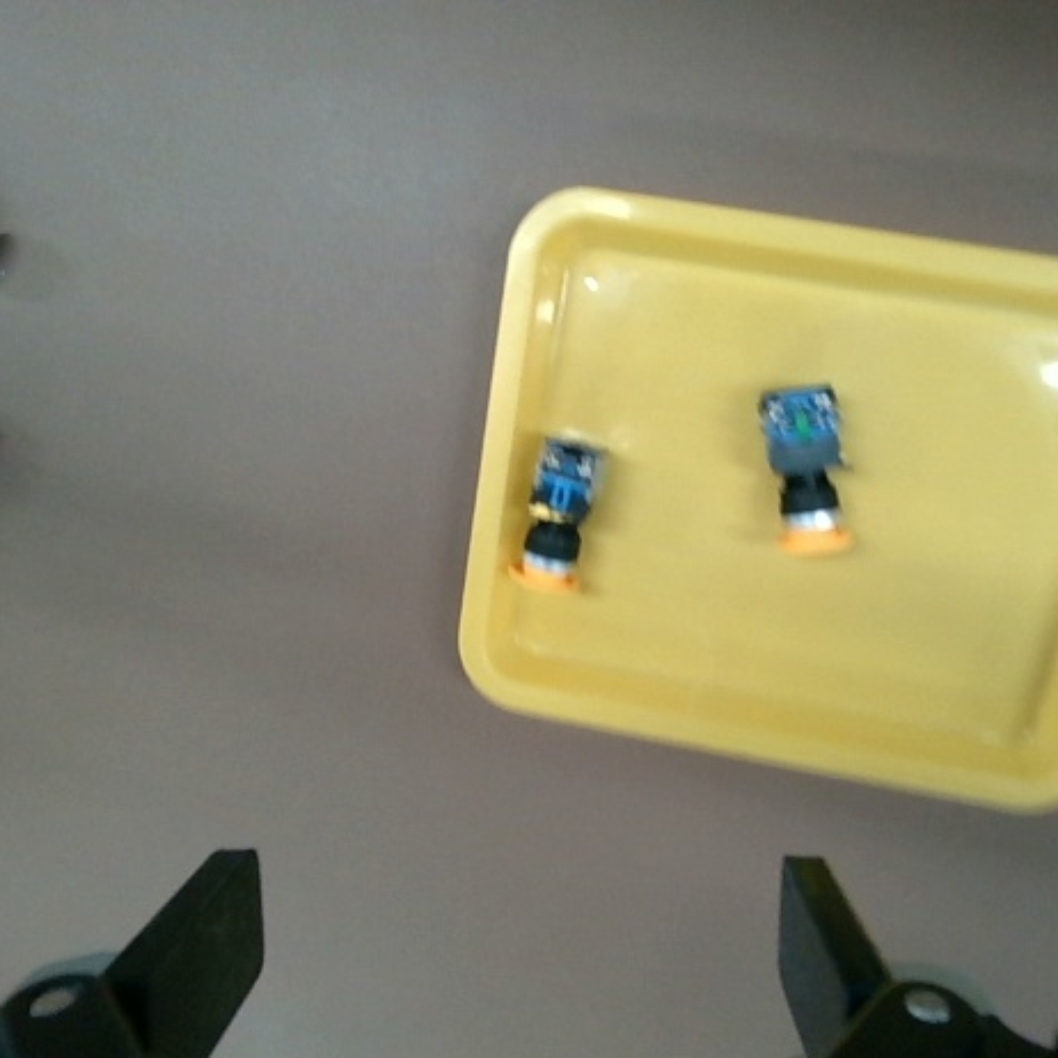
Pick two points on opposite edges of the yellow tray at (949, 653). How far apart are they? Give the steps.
True span ~ 27.1 cm
Edge pixels: (799, 767), (881, 231)
Span in the image = sqrt((881 - 799)**2 + (767 - 231)**2) = 542 px
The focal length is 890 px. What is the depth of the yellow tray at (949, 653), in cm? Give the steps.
Distance = focal length * true span / span in the image = 890 * 27.1 / 542 = 44.5 cm
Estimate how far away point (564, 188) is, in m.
0.445
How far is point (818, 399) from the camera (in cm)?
42.6
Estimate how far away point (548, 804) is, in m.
0.517
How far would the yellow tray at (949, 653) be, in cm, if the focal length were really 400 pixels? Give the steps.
Distance = focal length * true span / span in the image = 400 * 27.1 / 542 = 20.0 cm
